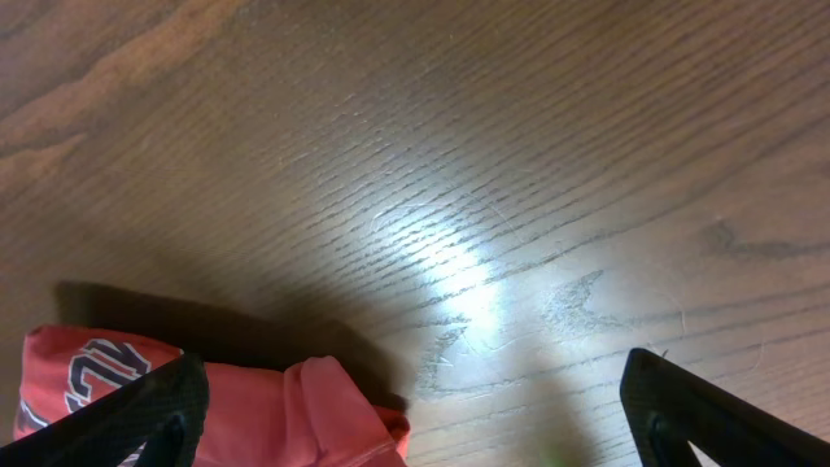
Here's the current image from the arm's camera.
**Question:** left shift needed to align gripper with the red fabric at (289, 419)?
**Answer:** Yes.

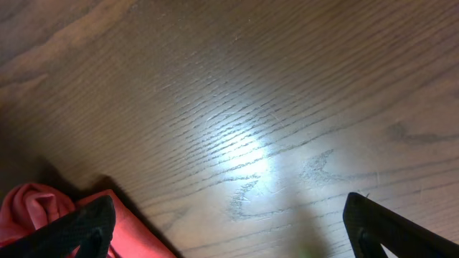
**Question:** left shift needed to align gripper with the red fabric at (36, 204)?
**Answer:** Yes.

